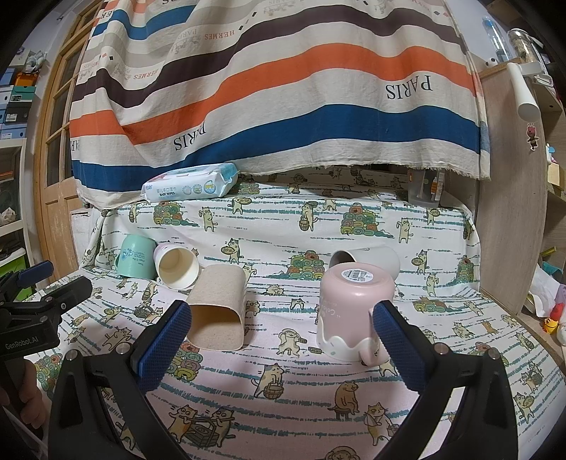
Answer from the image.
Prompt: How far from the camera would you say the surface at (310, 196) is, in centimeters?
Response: 43.3 centimeters

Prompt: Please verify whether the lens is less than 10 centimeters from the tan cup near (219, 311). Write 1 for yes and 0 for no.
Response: 0

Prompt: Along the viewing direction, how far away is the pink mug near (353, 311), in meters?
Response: 0.192 meters

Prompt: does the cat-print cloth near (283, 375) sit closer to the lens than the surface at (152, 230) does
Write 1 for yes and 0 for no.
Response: 1

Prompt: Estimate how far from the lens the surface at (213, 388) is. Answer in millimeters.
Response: 167 millimeters

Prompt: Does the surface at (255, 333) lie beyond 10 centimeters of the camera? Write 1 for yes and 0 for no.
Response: 1

